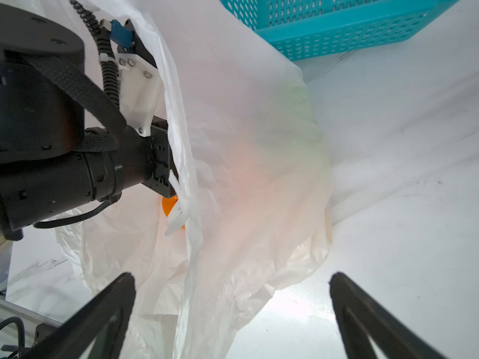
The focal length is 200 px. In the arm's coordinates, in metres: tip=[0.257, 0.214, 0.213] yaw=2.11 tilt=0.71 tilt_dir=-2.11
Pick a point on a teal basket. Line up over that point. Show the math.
Teal basket: at (308, 27)
Spot straight below the gripper: (281, 229)
Offset right in the picture ≈ 0.045 m
Offset up in the picture ≈ 0.189 m
Picture right, in the arm's axes = (cos(yaw), sin(yaw)) = (cos(2.11), sin(2.11)) = (-0.513, 0.858)
Picture up, in the arm's axes = (-sin(yaw), cos(yaw)) = (-0.858, -0.513)
Move = offset right * picture right + offset up * picture up = 0.045 * (-0.513, 0.858) + 0.189 * (-0.858, -0.513) = (-0.185, -0.058) m
Goal = tip + move = (0.257, 0.214) + (-0.185, -0.058) = (0.072, 0.156) m
Length of the move = sqrt((-0.185)^2 + (-0.058)^2) = 0.194 m
Already lined up (within 0.02 m)? 0.194 >= 0.02, so no
